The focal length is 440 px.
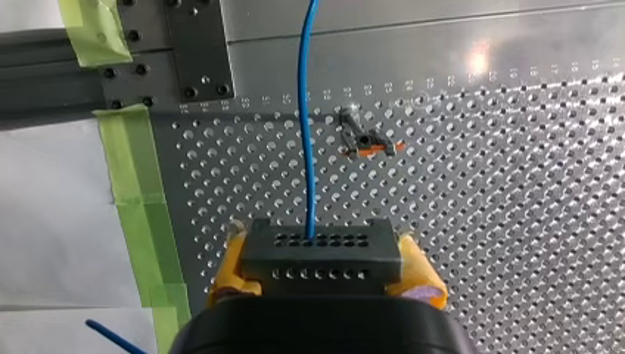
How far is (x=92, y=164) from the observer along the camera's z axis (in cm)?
44.4

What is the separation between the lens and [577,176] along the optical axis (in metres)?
0.46

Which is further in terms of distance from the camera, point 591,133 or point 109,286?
point 109,286

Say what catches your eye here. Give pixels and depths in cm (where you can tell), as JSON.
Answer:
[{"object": "perforated table", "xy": [516, 258], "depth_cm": 48.7}, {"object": "small dark clip", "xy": [364, 140]}, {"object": "blue cable", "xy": [304, 111]}]

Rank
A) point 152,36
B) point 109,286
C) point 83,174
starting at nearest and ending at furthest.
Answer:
point 152,36 < point 83,174 < point 109,286

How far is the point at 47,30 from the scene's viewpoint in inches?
15.92

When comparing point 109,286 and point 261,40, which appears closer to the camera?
point 261,40

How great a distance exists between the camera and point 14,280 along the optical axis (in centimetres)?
48.5

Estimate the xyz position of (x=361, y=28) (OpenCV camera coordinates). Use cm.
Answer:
(4.4, -15.0, 41.5)

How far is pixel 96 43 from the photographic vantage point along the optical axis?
40.9 centimetres

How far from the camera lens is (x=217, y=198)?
0.46m

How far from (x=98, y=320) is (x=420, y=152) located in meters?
0.40

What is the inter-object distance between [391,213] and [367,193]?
0.03 m

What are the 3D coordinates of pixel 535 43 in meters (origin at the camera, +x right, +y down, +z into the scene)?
(0.210, -0.138, 0.422)

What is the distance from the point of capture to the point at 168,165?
44.6 cm

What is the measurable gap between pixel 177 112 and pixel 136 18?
9.0 cm

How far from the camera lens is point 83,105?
16.99 inches

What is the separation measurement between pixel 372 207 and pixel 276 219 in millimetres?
101
